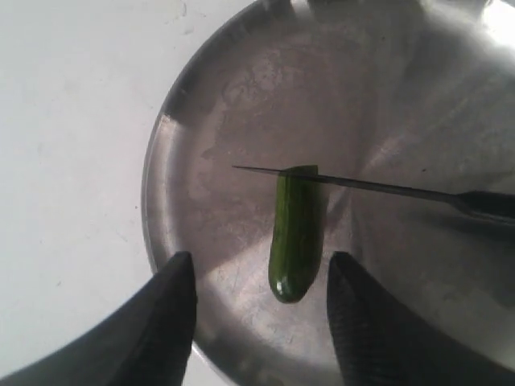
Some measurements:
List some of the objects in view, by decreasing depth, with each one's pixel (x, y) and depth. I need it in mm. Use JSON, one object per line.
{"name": "round metal tray", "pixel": [413, 93], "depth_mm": 240}
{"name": "green cucumber piece", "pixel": [298, 232], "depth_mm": 210}

